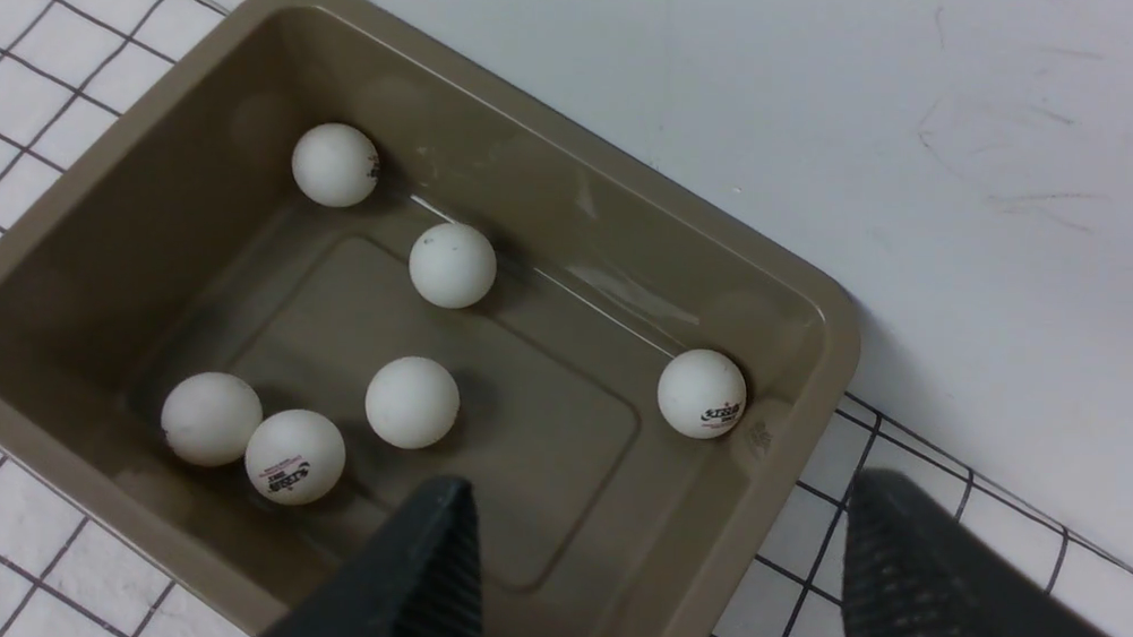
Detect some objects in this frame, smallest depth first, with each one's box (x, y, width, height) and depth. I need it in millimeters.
white ping pong ball: [244, 410, 101, 96]; 423 mm
white ping pong ball: [161, 372, 102, 95]; 427 mm
white ping pong ball: [364, 356, 96, 93]; 442 mm
white ping pong ball: [658, 350, 89, 89]; 452 mm
white ping pong ball: [409, 223, 88, 86]; 471 mm
white ping pong ball: [291, 123, 89, 85]; 485 mm

